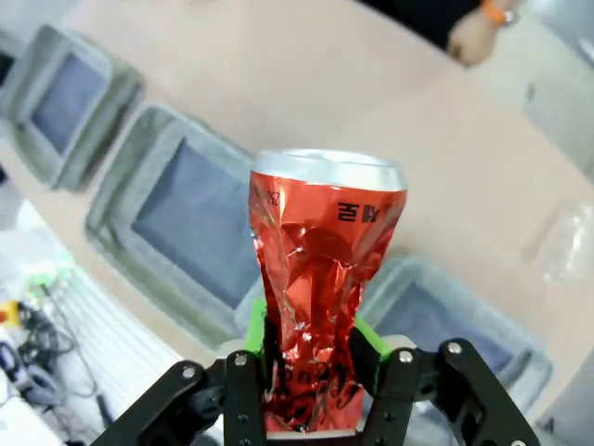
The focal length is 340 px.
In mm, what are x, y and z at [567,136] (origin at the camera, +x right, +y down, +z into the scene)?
(1252, -443, 1160)

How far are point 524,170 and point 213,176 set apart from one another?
439mm

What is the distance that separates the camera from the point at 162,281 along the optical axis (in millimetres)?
466

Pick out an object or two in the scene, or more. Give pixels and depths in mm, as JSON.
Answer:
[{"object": "can", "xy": [321, 268], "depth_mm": 99}]

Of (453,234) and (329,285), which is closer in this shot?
(329,285)

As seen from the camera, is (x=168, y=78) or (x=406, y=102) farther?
(x=168, y=78)

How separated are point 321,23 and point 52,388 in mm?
1052

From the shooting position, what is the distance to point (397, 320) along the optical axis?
0.428 m

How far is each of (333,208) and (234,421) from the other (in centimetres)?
6.3

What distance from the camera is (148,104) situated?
378 millimetres

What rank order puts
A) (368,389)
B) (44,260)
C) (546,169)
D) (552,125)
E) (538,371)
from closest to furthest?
(368,389)
(538,371)
(546,169)
(44,260)
(552,125)

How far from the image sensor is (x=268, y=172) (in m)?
0.097

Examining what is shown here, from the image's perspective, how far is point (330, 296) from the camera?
0.338ft

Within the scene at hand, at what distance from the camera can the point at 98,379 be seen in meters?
0.676

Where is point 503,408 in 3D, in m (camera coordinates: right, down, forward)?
(0.059, 0.050, 0.074)

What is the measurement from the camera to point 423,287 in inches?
16.50

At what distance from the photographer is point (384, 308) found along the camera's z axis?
42.4cm

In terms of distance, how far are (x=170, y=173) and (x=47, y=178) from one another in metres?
0.231
